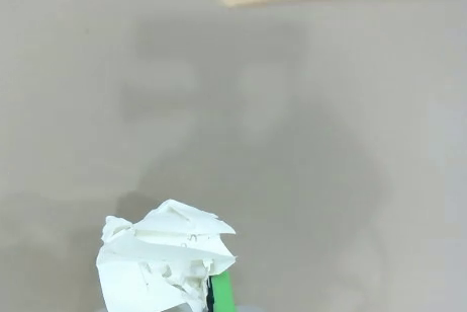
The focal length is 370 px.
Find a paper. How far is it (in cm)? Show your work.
Location: (156, 262)
Edges: (99, 254), (221, 272)
Apparent size = √((221 - 99)² + (272 - 254)²) = 123 px
Actual size ≈ 4.4 cm
Distance from the camera = focal length · actual size / apparent size = 370 · 4.4 / 123 = 13.2 cm
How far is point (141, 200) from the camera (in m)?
0.180
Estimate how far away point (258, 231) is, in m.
0.182
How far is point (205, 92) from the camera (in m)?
0.169
